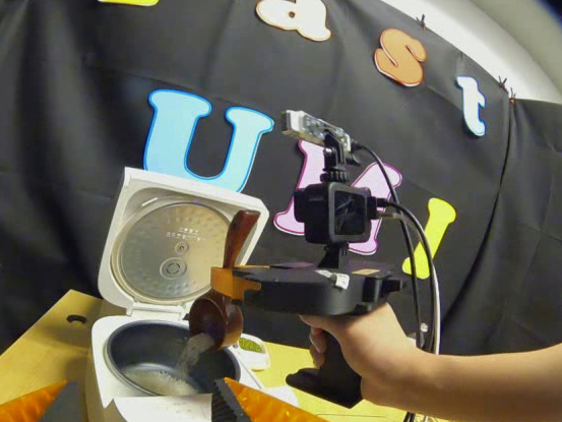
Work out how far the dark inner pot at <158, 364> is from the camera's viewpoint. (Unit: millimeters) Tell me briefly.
The range from the camera to the dark inner pot at <158, 364> is 468 mm.
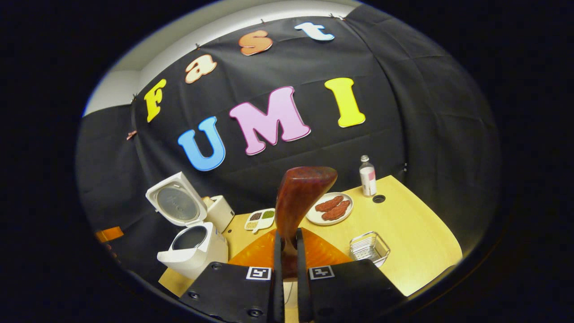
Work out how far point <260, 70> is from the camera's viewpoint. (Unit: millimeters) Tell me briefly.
The range from the camera to point <260, 70> is 590 mm.
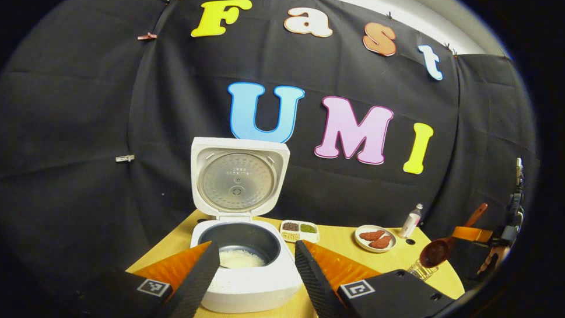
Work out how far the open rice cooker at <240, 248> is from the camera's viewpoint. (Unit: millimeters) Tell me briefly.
The range from the camera to the open rice cooker at <240, 248> is 490 mm.
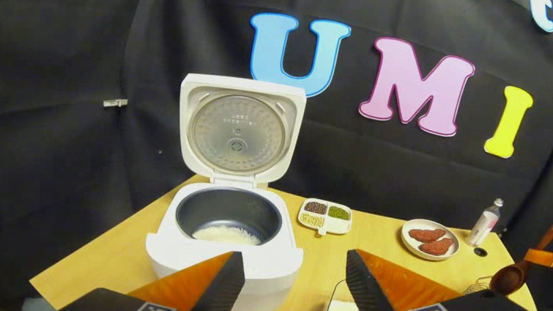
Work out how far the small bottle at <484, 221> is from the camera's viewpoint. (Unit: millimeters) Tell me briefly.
The range from the camera to the small bottle at <484, 221> is 582 mm.
